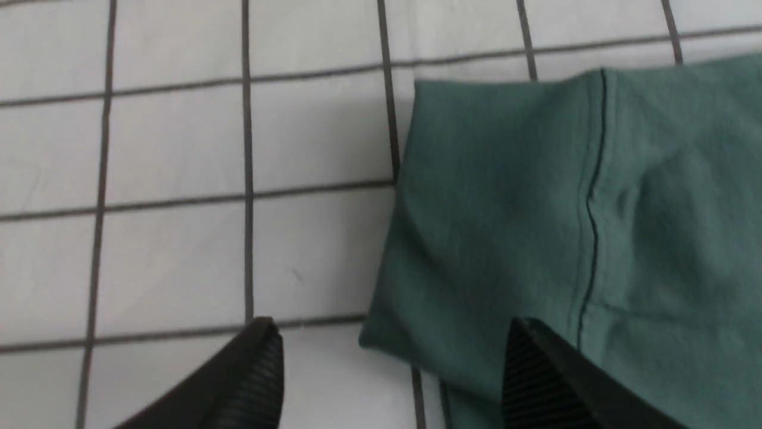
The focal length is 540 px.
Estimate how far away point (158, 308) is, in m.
0.166
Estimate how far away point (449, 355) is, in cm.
15.6
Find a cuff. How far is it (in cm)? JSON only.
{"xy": [488, 209], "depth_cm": 16.8}
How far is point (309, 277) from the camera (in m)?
0.167
